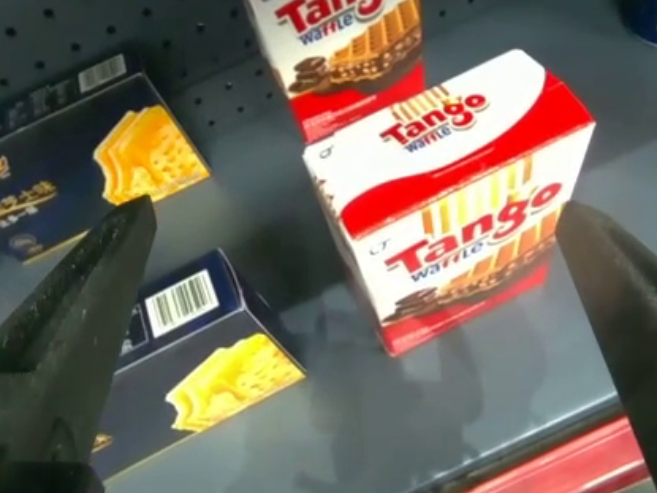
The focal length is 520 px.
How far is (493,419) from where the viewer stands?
0.901 feet

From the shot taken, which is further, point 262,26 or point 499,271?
point 262,26

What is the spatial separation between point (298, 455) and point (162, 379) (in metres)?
0.099

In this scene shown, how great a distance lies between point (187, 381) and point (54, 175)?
0.615 ft

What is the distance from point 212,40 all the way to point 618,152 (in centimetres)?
27.7

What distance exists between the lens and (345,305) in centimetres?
32.1

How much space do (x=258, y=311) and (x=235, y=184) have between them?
171 millimetres

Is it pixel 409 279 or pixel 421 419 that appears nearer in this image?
pixel 409 279

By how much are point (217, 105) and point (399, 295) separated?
9.37 inches

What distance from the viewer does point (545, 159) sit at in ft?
0.631

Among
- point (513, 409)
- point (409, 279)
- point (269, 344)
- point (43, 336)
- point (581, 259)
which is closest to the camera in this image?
point (43, 336)

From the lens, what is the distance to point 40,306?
0.086m

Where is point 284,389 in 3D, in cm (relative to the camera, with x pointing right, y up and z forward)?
(-2.6, -8.4, 30.3)

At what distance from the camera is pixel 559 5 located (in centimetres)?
40.5

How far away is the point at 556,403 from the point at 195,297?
0.633 feet

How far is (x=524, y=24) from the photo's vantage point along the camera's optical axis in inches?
15.81

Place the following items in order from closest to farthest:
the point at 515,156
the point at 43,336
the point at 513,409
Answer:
the point at 43,336
the point at 515,156
the point at 513,409

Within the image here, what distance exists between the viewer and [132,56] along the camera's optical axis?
12.51 inches

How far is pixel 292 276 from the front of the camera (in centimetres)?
34.0

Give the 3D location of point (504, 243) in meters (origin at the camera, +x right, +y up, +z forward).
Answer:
(0.078, 0.001, 0.233)

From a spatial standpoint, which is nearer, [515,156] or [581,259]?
[581,259]

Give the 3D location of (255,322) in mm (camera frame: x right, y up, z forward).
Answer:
(-32, -34, 227)

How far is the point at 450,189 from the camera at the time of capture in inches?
7.22
